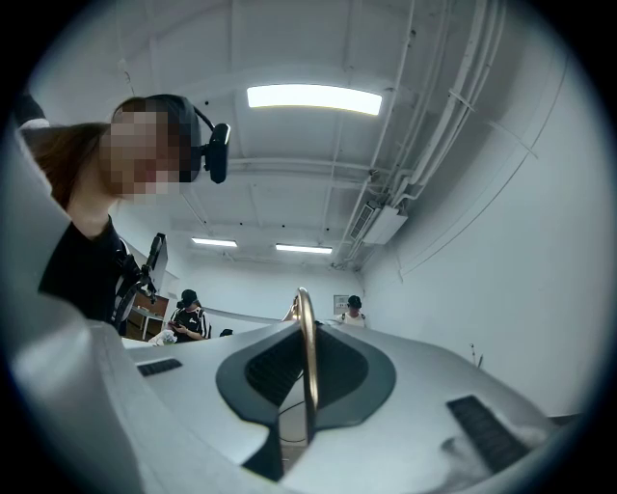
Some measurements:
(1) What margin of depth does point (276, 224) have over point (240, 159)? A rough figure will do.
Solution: 1.3 m.
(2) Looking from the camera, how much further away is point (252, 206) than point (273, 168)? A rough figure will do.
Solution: 0.7 m.
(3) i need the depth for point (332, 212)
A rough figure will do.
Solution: 2.9 m.
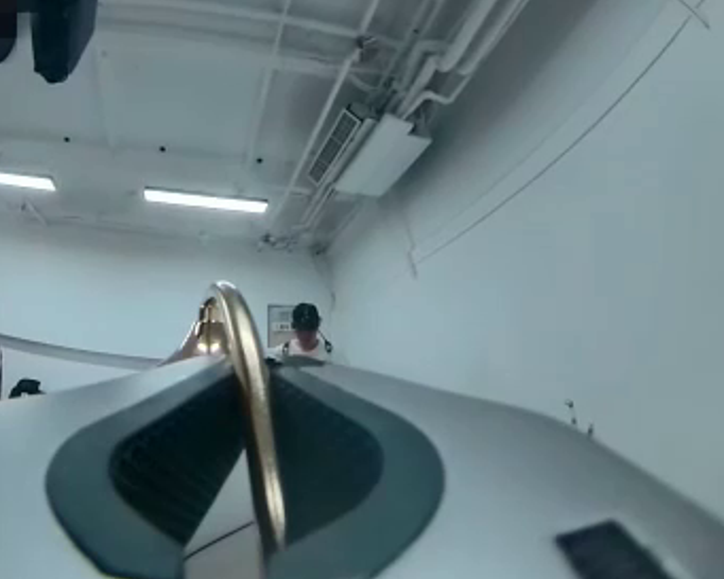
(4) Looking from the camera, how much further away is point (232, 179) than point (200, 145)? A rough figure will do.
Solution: 0.5 m.
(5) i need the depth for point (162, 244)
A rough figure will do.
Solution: 3.4 m.
